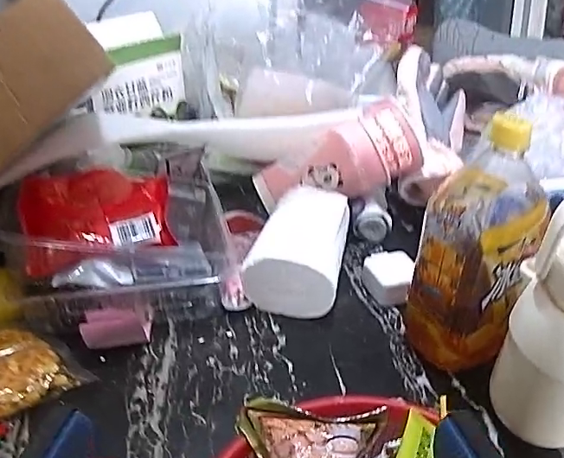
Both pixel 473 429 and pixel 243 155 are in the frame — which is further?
pixel 243 155

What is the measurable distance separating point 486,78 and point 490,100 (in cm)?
3.2

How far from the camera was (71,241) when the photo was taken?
38.1 cm

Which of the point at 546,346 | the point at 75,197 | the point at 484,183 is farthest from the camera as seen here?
the point at 75,197

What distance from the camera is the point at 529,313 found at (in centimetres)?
31.5

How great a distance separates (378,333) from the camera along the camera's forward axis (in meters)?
0.444

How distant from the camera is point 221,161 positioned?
620 millimetres

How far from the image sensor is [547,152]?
1.796 feet

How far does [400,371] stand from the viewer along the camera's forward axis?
1.335ft

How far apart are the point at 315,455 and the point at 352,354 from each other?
0.179 meters

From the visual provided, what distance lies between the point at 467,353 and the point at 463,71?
0.466 metres

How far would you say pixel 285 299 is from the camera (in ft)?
1.481

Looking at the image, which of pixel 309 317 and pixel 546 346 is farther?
pixel 309 317

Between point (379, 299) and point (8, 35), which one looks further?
point (379, 299)

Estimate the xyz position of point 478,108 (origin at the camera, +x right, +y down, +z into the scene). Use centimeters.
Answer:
(27.2, -17.0, 69.0)

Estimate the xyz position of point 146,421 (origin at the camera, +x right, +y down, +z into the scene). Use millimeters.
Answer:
(-96, 136, 353)

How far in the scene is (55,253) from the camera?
40.7 cm

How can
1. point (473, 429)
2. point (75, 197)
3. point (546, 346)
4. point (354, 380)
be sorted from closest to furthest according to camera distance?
point (473, 429) → point (546, 346) → point (354, 380) → point (75, 197)

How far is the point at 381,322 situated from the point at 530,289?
161 millimetres

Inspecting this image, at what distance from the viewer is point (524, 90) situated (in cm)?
63.2

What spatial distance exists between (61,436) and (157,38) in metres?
0.607

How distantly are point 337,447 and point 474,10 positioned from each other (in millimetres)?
2111

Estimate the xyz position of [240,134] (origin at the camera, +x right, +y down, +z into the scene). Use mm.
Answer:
(-37, -84, 466)
